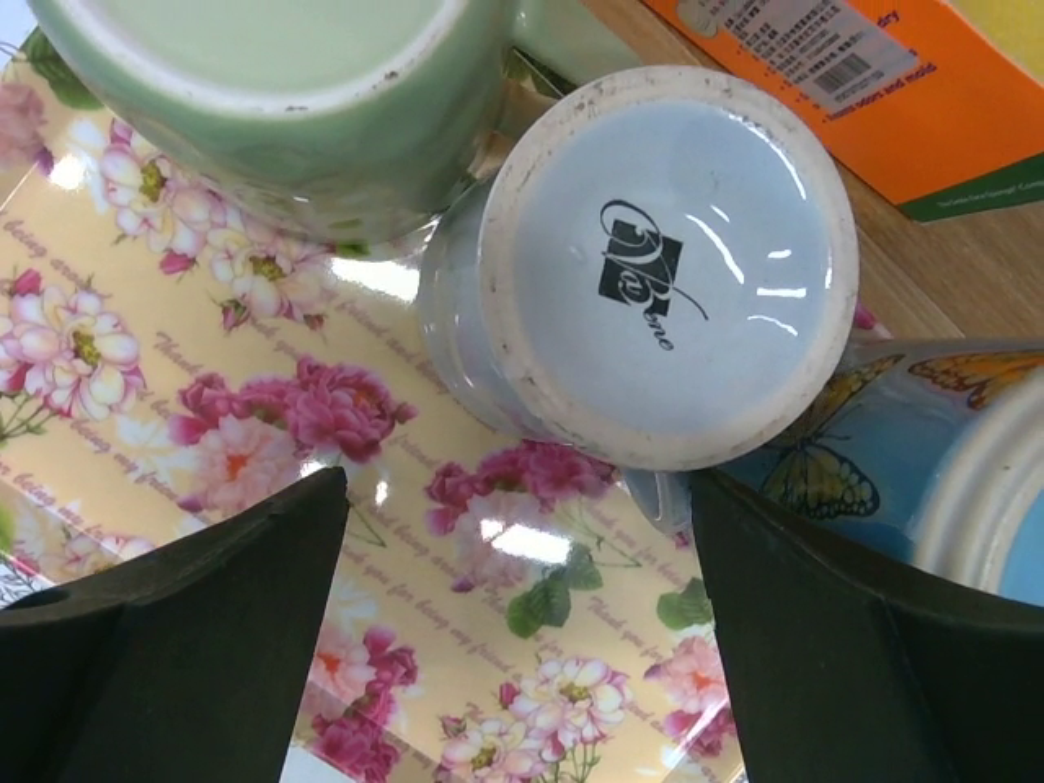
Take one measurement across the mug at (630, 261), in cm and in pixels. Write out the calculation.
Real span ≈ 6.4 cm
Edges: (515, 148), (792, 420)
Span in the image = √((792 − 515)² + (420 − 148)²) = 388 px
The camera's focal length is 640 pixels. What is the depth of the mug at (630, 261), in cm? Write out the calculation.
Distance = focal length × real span / span in the image = 640 × 6.4 / 388 = 10.6 cm
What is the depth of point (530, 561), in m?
0.21
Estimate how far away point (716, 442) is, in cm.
10.8
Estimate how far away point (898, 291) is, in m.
0.20
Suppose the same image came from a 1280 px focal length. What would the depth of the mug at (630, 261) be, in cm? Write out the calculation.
Distance = focal length × real span / span in the image = 1280 × 6.4 / 388 = 21.1 cm
